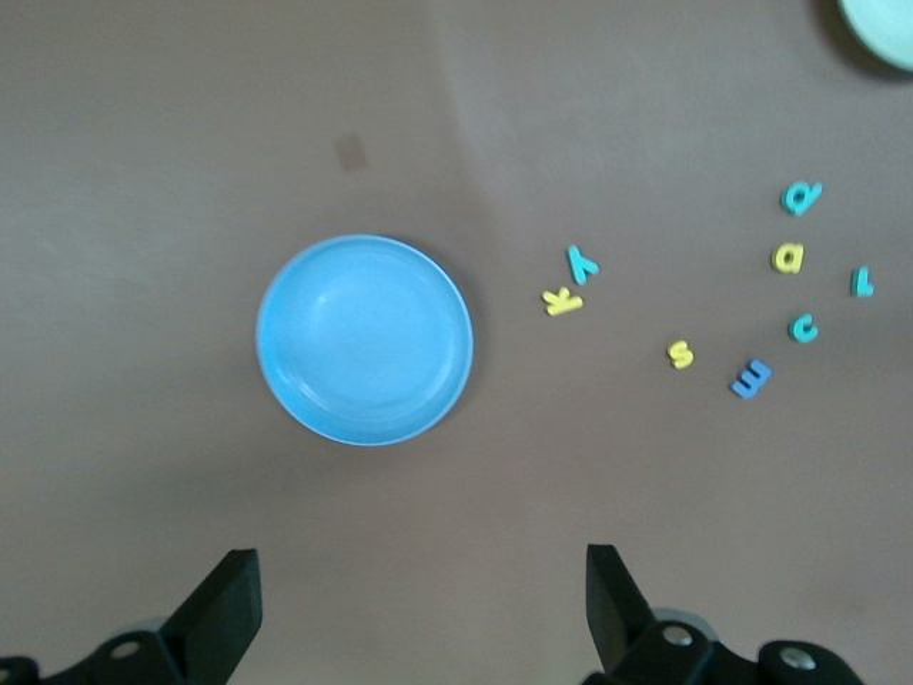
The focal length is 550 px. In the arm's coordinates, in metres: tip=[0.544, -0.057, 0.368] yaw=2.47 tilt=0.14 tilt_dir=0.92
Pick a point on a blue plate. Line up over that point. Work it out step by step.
Blue plate: pixel (363, 324)
Spot straight below the gripper: (448, 327)
Offset right in the image: about -0.081 m
Offset up in the image: about 0.004 m
Image right, in the arm's axes = (cos(yaw), sin(yaw)) = (cos(2.47), sin(2.47)) = (-0.783, 0.622)
Image up, in the arm's axes = (-sin(yaw), cos(yaw)) = (-0.622, -0.783)
Move = offset right * image right + offset up * image up = -0.081 * (-0.783, 0.622) + 0.004 * (-0.622, -0.783) = (0.061, -0.054) m
Goal = tip + move = (0.544, -0.057) + (0.061, -0.054) = (0.605, -0.111) m
Length of the move = sqrt(0.061^2 + (-0.054)^2) = 0.081 m
Already lined up (within 0.02 m)? 0.081 >= 0.02, so no
